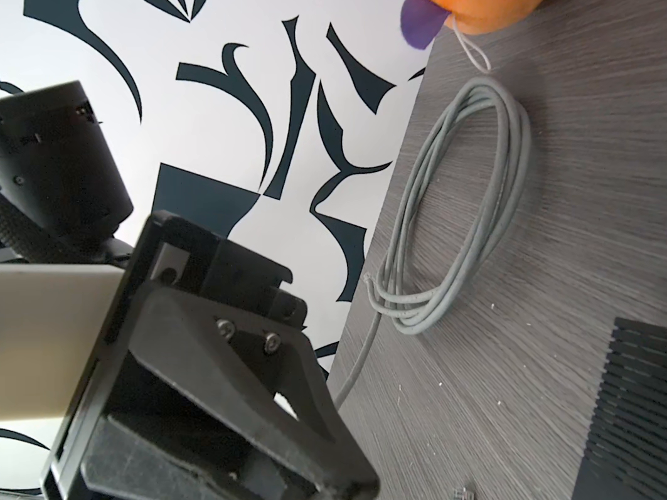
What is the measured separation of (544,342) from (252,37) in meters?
0.493

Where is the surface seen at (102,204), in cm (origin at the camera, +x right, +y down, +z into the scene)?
(-10.3, -1.8, 19.0)

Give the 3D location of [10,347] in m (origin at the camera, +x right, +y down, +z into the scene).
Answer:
(-0.089, 0.025, 0.116)

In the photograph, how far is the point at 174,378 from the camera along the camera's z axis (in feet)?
0.386

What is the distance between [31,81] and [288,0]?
32.6cm

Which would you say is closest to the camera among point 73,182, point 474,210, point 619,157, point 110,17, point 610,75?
point 73,182

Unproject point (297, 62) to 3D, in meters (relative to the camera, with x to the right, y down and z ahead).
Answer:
(-0.047, -0.228, 0.566)

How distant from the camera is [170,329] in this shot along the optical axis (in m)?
0.123

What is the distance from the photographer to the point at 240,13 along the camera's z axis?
542 millimetres

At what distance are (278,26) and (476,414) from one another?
19.41 inches

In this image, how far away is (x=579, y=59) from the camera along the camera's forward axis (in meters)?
0.255

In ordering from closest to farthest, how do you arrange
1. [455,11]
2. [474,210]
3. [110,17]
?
[455,11] < [474,210] < [110,17]

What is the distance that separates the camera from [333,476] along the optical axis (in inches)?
3.87

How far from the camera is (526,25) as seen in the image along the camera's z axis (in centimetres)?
32.3

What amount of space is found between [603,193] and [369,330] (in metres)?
0.310

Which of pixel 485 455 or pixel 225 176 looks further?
pixel 225 176

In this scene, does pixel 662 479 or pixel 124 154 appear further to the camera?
pixel 124 154

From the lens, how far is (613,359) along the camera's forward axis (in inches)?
5.93

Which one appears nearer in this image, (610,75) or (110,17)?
(610,75)

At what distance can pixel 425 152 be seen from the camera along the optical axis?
42.5 centimetres

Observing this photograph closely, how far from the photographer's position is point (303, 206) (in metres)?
0.613

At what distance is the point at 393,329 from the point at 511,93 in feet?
0.727

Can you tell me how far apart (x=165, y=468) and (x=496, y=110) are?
0.320 metres
